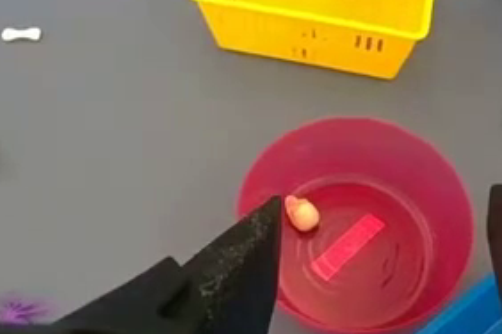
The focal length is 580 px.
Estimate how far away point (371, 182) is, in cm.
34.2
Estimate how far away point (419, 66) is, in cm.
40.8
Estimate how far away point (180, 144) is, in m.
0.359
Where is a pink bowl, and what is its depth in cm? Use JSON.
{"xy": [374, 267], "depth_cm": 31.4}
